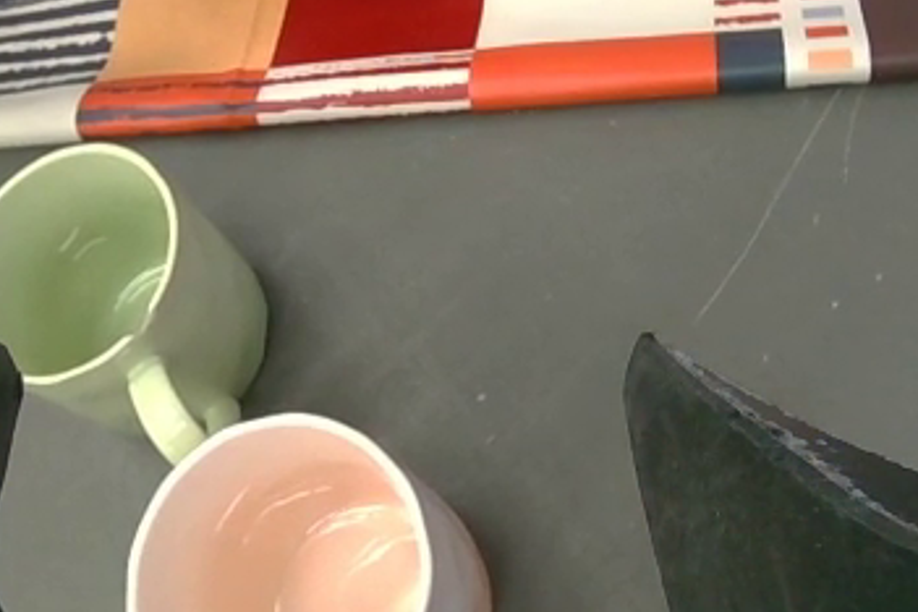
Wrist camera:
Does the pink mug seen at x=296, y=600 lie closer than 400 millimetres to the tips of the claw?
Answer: Yep.
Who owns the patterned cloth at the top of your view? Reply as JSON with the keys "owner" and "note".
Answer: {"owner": null, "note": "The photo can't show who owns it, so I can't tell."}
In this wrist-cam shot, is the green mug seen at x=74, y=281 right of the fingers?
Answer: Nope.
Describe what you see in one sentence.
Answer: A green mug and a pink mug sit on a dark grey surface, with a colourful patterned cloth-like material along the top and dark gripper fingers at the edges.
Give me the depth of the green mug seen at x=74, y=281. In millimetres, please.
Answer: Roughly 399 millimetres.
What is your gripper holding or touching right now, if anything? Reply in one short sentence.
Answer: My gripper doesn't appear to be holding anything.
